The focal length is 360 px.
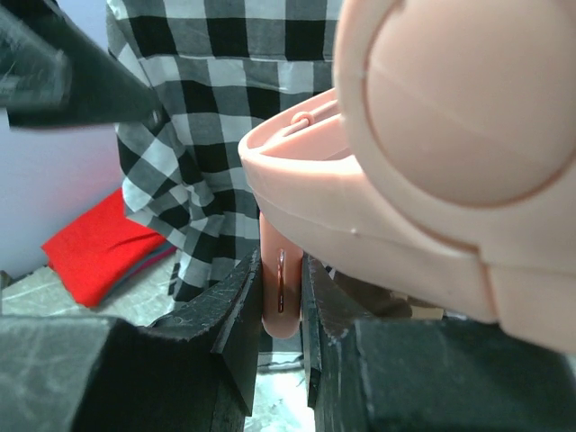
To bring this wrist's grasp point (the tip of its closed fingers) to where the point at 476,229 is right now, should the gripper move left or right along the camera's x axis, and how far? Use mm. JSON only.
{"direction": "right", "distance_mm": 31}

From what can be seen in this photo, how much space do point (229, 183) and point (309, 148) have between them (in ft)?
1.349

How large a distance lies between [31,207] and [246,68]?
561mm

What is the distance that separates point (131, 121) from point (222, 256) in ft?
1.297

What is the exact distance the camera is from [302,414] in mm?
413

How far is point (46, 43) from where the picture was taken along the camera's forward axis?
166 mm

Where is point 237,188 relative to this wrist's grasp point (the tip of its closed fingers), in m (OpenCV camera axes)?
(-0.076, -0.055, 0.356)

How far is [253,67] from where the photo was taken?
1.248ft

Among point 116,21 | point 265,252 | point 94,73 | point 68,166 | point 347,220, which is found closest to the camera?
point 347,220

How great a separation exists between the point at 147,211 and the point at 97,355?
19.28 inches

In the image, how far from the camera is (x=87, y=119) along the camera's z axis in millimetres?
172

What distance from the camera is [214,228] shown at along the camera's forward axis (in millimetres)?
514

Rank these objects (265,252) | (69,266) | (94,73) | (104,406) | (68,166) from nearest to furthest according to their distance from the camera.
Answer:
(104,406) < (265,252) < (94,73) < (69,266) < (68,166)

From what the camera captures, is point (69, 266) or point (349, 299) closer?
point (349, 299)

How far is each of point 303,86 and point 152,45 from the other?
166mm

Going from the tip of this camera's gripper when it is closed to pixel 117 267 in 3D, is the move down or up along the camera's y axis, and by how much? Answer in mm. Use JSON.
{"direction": "down", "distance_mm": 72}

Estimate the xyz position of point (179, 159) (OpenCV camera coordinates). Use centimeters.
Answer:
(-13.6, -6.5, 41.9)

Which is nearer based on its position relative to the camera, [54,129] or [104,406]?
[104,406]

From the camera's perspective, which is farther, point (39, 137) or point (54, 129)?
point (39, 137)

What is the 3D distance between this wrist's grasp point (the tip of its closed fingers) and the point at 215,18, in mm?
299

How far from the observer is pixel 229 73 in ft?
1.274

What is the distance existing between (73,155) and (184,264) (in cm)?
36.1

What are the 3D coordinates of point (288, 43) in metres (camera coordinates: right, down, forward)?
(-0.006, -0.174, 0.360)

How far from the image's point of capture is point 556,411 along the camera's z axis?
29 millimetres

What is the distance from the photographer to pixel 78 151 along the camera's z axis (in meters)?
0.676

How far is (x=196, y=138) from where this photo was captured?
1.444 ft

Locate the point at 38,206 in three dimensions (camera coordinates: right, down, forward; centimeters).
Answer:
(-50.0, -1.5, 68.2)
